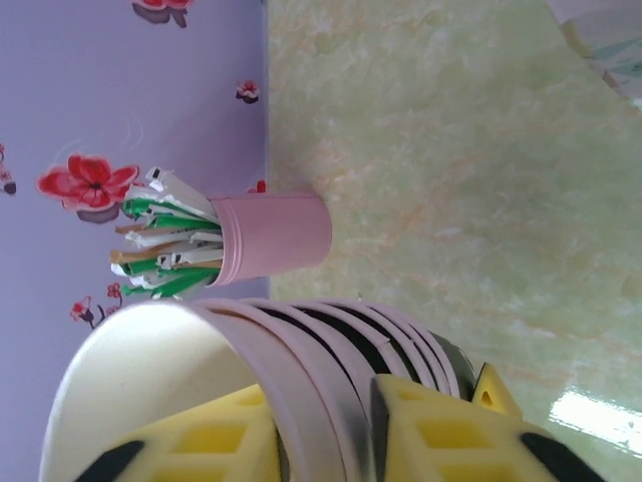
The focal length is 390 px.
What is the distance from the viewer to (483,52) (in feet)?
1.144

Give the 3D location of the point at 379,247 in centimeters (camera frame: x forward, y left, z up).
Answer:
(45.5, -6.5, -0.7)

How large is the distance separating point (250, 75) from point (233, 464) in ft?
2.155

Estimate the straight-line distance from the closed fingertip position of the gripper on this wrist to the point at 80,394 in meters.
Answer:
0.070

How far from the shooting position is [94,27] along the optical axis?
18.65 inches

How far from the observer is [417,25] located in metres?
0.391

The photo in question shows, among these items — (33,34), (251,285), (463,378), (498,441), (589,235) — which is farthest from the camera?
(251,285)

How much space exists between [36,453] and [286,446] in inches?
23.25

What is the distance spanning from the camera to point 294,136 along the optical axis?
544 millimetres

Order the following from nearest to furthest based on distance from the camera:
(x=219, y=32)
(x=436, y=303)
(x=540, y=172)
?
1. (x=540, y=172)
2. (x=436, y=303)
3. (x=219, y=32)

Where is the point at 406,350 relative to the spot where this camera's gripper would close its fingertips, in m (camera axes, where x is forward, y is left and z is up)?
(0.032, -0.025, 0.001)

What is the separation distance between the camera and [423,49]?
0.390 meters

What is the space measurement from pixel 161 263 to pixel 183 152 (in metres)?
0.254

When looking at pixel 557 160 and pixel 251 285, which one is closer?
pixel 557 160

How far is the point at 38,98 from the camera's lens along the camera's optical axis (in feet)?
1.460

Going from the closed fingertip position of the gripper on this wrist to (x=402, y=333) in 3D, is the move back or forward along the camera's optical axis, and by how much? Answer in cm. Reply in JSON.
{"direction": "forward", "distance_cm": 3.8}

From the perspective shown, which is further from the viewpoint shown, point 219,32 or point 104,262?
point 219,32

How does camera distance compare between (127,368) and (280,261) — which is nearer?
(127,368)

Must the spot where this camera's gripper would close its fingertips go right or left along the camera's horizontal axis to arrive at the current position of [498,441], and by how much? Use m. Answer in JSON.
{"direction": "right", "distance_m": 0.026}

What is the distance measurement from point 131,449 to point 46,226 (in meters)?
0.507

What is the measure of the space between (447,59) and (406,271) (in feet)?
0.715

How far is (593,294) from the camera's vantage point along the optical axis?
1.003ft

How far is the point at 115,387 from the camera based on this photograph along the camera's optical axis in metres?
0.112

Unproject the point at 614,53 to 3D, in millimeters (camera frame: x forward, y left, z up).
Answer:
(94, -71, 46)

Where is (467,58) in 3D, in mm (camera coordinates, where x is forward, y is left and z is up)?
(359, -133, 169)

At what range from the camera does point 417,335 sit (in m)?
0.139

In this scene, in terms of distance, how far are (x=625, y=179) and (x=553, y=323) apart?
127 mm
